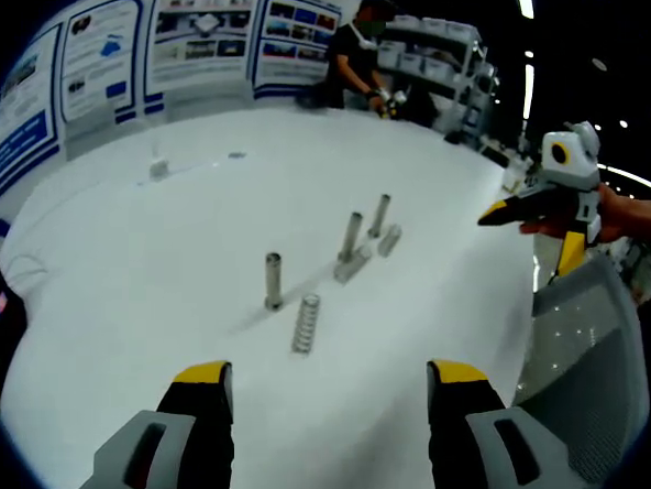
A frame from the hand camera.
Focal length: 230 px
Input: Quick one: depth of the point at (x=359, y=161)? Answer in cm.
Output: 51.6 cm
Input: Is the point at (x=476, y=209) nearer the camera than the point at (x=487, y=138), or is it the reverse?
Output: the point at (x=476, y=209)
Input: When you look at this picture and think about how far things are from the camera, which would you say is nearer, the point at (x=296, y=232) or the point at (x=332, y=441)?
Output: the point at (x=332, y=441)
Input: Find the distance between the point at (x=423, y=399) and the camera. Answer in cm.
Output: 14.7 cm
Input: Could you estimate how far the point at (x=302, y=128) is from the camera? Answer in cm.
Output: 69.7 cm
